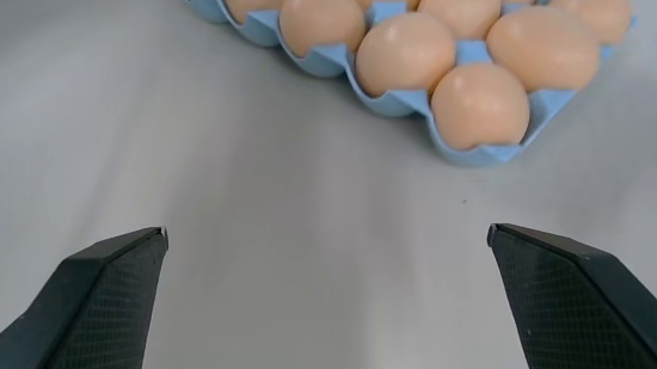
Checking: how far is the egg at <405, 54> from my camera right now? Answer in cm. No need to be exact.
about 20 cm
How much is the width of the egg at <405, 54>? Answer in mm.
about 44 mm
